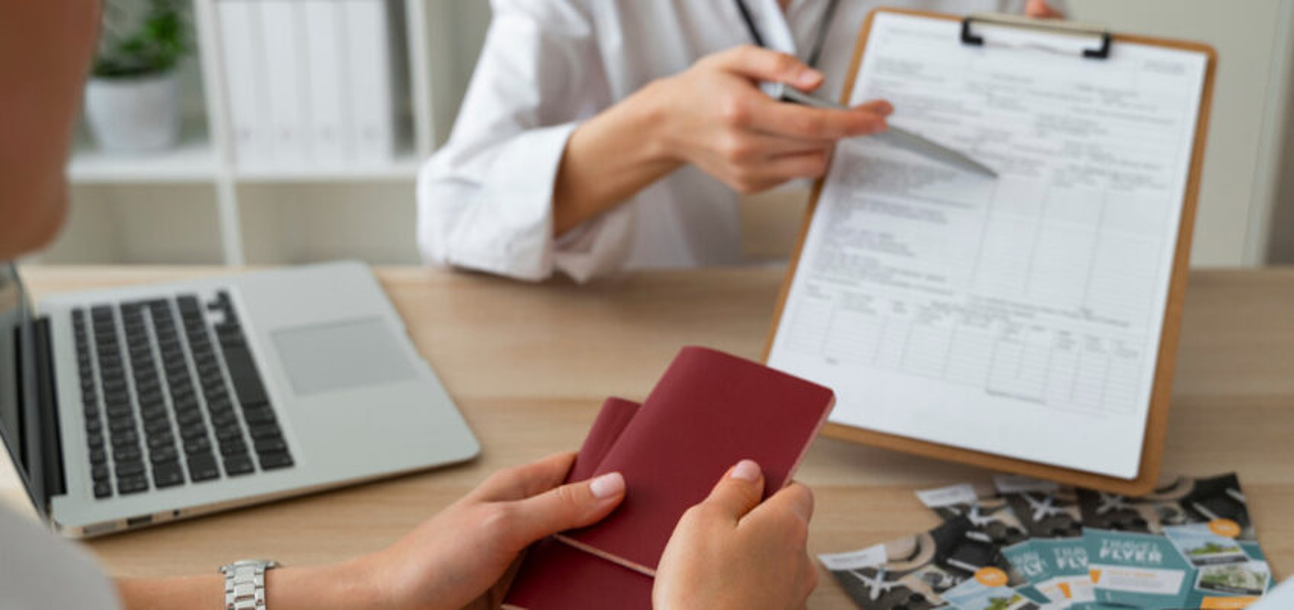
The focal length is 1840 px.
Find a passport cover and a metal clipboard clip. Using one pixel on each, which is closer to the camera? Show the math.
Passport cover: at (701, 447), depth ≈ 95.1 cm
Metal clipboard clip: at (1039, 26), depth ≈ 112.3 cm
Compare the depths: 95.1 < 112.3
Closer: passport cover
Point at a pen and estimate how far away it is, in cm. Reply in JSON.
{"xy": [890, 134], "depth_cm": 111.5}
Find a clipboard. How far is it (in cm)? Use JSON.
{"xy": [1175, 275], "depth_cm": 106.8}
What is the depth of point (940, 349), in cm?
107.1
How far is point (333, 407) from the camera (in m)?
1.09
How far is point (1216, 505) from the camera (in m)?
1.02
